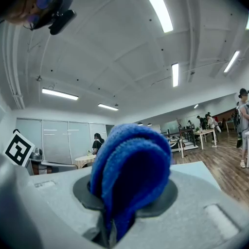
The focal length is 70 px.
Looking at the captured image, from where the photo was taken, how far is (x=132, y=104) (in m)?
4.63

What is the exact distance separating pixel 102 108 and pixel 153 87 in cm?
328.0

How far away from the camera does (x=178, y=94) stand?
3.13 metres

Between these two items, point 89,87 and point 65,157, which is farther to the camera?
point 89,87

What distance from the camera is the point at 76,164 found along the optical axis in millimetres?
2070

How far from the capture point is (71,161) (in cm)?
242.8

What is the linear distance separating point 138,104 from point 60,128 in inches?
166.68

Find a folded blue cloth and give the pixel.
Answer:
(130, 170)

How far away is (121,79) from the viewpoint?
283.5 centimetres

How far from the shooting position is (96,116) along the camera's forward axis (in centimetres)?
406.2

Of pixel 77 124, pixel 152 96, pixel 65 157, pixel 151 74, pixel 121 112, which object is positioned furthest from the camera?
pixel 121 112

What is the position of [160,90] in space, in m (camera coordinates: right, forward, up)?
(2.017, 3.678, 1.923)

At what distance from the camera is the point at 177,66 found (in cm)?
133.4

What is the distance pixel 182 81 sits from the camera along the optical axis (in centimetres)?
285.2

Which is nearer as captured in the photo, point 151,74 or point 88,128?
point 151,74

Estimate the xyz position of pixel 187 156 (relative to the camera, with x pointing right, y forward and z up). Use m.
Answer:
(2.481, 2.184, -1.235)

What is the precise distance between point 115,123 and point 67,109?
10.071 feet

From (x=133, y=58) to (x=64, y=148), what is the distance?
13.690 feet
